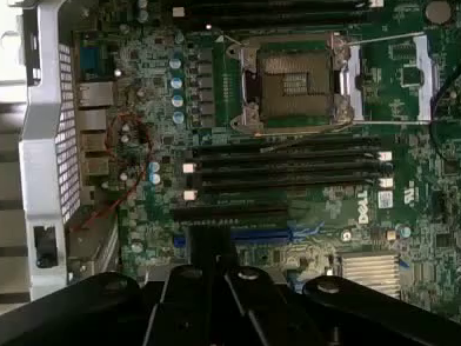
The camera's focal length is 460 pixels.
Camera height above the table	14.9 inches
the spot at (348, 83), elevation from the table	0.8 inches
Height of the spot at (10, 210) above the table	0.0 inches
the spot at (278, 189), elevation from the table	0.7 inches
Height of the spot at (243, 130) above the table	0.7 inches
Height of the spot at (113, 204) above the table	0.9 inches
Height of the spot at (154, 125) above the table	0.7 inches
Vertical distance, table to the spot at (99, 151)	1.1 inches
